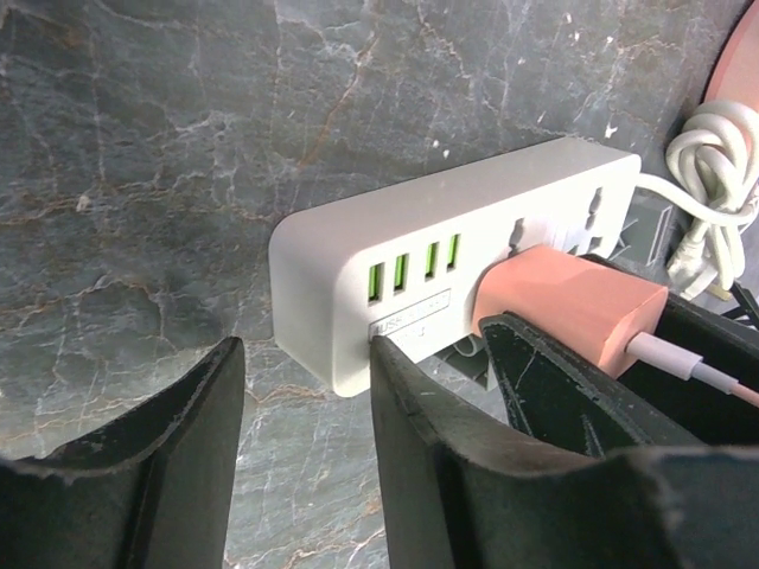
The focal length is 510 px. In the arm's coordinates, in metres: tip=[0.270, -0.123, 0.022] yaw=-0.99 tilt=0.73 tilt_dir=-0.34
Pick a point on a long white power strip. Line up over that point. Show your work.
Long white power strip: pixel (381, 255)
Going straight down, the gripper lands at: (303, 349)
Error right in the picture ≈ 0.016 m
Error up in the picture ≈ 0.030 m
Picture right, in the arm's axes = (cos(yaw), sin(yaw)) = (cos(-0.99), sin(-0.99)) = (0.549, -0.836)
Picture up, in the arm's axes = (-sin(yaw), cos(yaw)) = (0.836, 0.549)
Move = error right × picture right + error up × picture up = 0.016 × (0.549, -0.836) + 0.030 × (0.836, 0.549) = (0.034, 0.003) m
Goal = tip + move = (0.270, -0.123) + (0.034, 0.003) = (0.304, -0.120) m
Distance to move = √(0.034² + 0.003²) = 0.034 m
Lined up before moving (within 0.02 m)? 0.034 ≥ 0.02, so no
